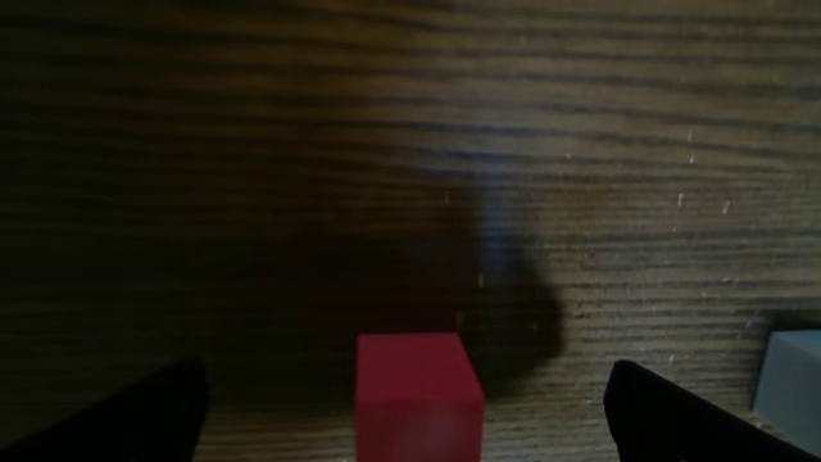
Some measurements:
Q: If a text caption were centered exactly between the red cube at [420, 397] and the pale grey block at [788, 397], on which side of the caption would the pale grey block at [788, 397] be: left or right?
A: right
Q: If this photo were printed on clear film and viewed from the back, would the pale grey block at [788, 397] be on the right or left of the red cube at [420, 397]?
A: left
